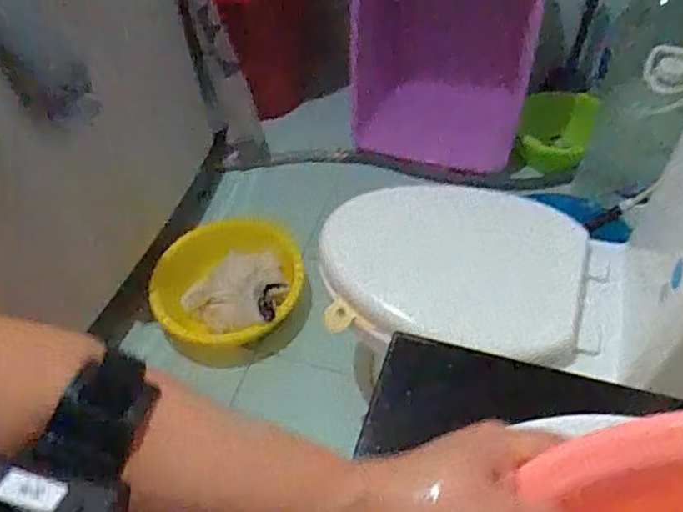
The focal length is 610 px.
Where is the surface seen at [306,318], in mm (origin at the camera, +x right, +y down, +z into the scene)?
(-79, 140, 1362)

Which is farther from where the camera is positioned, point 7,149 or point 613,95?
point 613,95

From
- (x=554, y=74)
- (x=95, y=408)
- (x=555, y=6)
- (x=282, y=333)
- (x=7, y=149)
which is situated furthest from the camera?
(x=554, y=74)

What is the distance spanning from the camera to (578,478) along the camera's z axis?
274 mm

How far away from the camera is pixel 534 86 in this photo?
1.715m

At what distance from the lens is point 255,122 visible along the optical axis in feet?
5.703

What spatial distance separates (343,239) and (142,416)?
1.048m

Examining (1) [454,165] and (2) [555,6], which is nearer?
(2) [555,6]

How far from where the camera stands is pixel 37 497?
224 millimetres

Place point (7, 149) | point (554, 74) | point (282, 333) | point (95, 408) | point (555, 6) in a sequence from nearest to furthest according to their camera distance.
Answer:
point (95, 408), point (7, 149), point (282, 333), point (555, 6), point (554, 74)

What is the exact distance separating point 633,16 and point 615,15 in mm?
57

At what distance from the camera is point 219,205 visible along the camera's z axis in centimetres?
212.4

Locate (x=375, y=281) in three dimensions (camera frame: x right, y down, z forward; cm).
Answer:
(7.7, 5.7, 136.6)

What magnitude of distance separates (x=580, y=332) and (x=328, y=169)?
1.067 meters

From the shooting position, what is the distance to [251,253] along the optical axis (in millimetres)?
1407

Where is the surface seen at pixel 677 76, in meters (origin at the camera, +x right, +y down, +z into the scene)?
(0.771, -0.412, 1.401)

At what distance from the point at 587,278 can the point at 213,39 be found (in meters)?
0.813

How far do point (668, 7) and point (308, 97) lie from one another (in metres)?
1.015

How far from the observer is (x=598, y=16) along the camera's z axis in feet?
5.420

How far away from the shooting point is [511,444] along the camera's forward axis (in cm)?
29.2

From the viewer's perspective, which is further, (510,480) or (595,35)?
(595,35)

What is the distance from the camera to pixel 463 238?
128.5cm

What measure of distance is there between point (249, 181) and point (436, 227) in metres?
0.819
